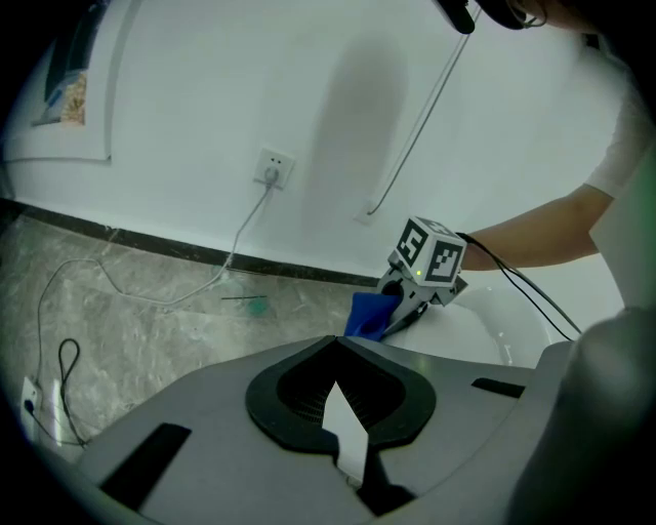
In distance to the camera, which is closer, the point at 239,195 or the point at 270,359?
the point at 270,359

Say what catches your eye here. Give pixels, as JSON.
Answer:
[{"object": "wall", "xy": [206, 83]}]

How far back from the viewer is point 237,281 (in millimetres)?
541

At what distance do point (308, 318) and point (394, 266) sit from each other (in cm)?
46.1

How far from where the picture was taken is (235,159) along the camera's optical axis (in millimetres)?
315

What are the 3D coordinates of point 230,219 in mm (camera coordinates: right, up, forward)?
(-313, 128, 430)

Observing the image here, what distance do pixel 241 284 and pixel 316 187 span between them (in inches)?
17.54

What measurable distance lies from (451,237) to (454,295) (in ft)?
0.340

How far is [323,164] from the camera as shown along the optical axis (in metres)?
0.387

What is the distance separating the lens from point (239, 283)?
54.2cm

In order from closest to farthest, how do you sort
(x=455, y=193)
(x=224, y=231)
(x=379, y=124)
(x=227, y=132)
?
(x=227, y=132) < (x=379, y=124) < (x=224, y=231) < (x=455, y=193)

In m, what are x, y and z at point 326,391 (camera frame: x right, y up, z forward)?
(-0.002, -0.092, 0.089)

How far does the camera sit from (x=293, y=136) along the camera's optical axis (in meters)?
0.317

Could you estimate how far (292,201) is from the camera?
1.468ft

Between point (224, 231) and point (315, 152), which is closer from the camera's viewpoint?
point (315, 152)

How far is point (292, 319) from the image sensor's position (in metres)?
0.565

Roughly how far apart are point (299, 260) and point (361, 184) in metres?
0.373

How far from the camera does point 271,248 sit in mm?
557
